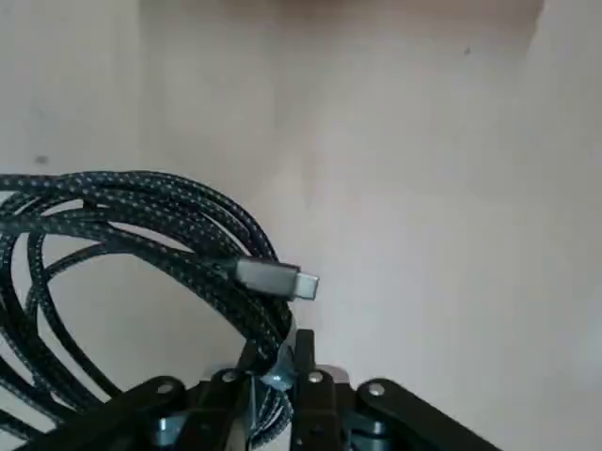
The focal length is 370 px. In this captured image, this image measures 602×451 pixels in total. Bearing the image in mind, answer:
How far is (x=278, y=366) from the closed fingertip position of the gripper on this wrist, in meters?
0.03

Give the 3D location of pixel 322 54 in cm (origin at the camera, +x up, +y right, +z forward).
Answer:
(15.1, 1.7, 31.1)

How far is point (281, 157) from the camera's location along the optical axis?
34.2cm

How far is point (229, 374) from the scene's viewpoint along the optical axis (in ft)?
0.36

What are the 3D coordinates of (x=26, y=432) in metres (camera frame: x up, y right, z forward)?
(-0.092, -0.126, 0.166)

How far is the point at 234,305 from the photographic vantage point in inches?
5.26

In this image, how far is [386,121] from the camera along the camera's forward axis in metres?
0.32

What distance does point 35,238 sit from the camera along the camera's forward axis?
0.15 metres

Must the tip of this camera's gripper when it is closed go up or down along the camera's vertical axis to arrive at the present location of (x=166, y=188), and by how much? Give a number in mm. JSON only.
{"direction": "up", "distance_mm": 67}

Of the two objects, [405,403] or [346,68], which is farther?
[346,68]

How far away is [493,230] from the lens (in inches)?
13.62

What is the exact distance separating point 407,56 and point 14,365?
393 mm

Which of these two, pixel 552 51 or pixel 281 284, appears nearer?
pixel 281 284

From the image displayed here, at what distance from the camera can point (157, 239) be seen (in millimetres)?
189

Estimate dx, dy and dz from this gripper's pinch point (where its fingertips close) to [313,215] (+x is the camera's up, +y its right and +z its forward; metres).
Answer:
(0.065, 0.019, 0.200)

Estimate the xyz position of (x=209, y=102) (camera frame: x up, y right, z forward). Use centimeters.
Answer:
(11.7, -8.5, 33.1)

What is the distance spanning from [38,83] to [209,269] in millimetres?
330

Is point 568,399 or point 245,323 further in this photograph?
point 568,399

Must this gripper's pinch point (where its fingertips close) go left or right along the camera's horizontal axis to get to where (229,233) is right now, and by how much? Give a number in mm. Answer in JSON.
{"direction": "left", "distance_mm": 22}

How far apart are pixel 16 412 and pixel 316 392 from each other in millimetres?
448

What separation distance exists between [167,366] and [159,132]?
264 mm

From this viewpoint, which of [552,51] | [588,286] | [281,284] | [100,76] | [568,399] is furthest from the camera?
[568,399]

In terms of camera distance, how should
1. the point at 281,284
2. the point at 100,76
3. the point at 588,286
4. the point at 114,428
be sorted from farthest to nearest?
the point at 588,286, the point at 100,76, the point at 281,284, the point at 114,428

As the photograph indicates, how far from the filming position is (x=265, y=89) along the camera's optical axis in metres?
0.32

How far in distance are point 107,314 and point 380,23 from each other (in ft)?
1.32

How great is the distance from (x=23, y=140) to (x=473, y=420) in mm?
562

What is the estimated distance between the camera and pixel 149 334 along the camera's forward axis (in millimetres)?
410
